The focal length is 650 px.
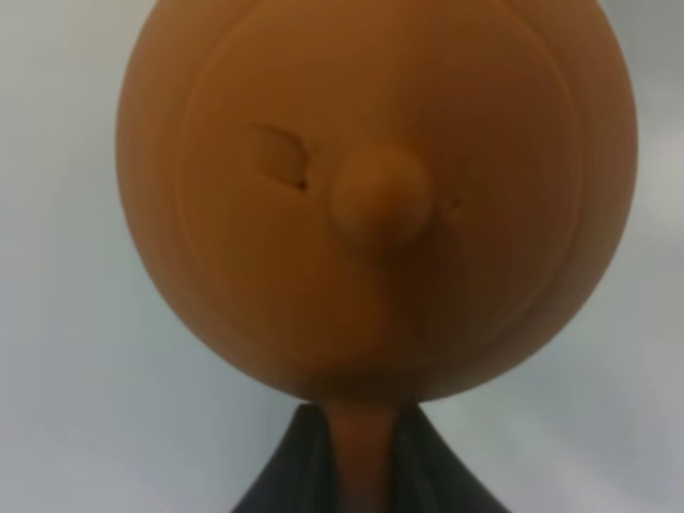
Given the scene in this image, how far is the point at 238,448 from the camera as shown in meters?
0.282

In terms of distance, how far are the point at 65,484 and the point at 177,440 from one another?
0.147 feet

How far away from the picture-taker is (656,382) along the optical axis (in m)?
0.222

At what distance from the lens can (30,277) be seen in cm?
24.7

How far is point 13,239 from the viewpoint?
244mm

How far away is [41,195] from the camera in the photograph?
0.788 feet

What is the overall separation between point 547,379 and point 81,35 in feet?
0.688

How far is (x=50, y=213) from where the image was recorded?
9.50 inches

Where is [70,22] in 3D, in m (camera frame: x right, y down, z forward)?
(-0.095, -0.081, 0.224)

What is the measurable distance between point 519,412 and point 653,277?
0.273 feet

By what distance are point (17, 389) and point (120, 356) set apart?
0.123 ft

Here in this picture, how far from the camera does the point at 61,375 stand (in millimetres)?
251

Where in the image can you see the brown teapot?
(374,192)

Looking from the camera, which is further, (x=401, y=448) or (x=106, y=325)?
(x=106, y=325)

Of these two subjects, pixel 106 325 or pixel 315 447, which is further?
pixel 106 325

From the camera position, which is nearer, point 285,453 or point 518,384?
point 285,453

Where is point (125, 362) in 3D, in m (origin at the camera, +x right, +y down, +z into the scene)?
(-0.089, 0.041, 0.260)

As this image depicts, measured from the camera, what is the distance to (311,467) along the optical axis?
0.094 metres
